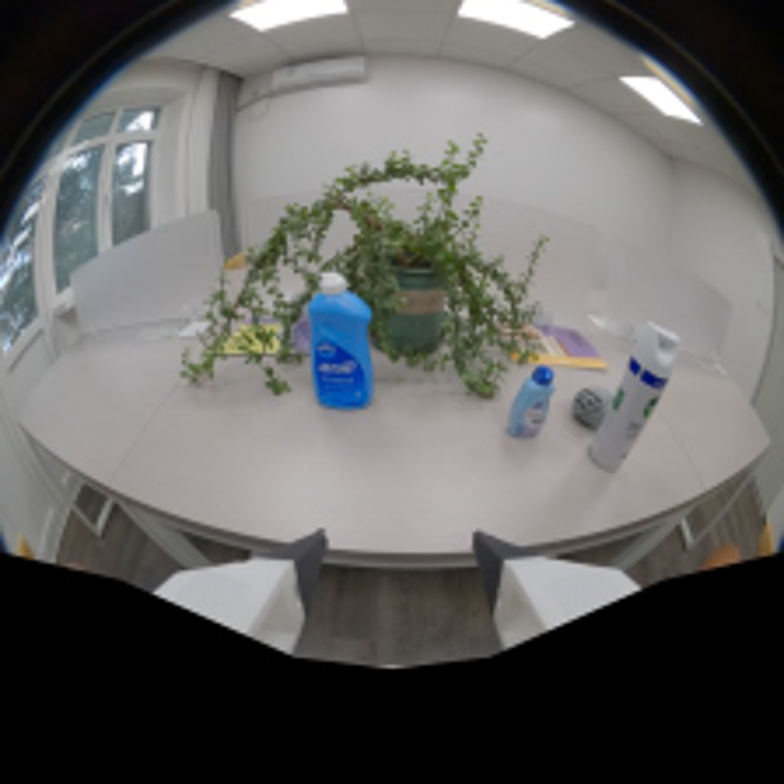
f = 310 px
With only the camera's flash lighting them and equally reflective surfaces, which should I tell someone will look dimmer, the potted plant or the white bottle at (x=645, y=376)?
the potted plant
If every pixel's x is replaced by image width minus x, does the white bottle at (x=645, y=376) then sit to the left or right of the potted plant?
left
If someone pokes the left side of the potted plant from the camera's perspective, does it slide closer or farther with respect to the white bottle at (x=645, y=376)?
closer
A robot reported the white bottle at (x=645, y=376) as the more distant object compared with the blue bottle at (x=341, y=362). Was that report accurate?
no
